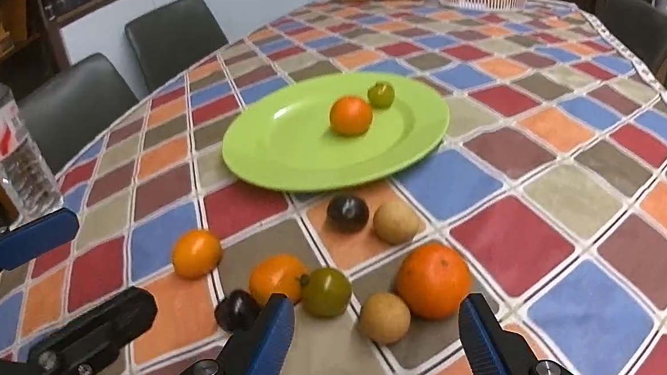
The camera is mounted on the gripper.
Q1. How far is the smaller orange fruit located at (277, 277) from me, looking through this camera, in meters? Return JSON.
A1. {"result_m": 0.191}

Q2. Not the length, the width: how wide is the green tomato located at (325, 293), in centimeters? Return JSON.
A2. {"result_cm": 2.9}

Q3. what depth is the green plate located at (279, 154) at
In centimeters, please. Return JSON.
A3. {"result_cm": 32.0}

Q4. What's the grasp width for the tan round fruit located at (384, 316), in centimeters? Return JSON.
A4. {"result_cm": 2.7}

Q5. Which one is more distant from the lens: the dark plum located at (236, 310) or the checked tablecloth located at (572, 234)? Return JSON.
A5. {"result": "checked tablecloth"}

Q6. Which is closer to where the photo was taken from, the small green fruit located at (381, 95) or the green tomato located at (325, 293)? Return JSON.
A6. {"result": "green tomato"}

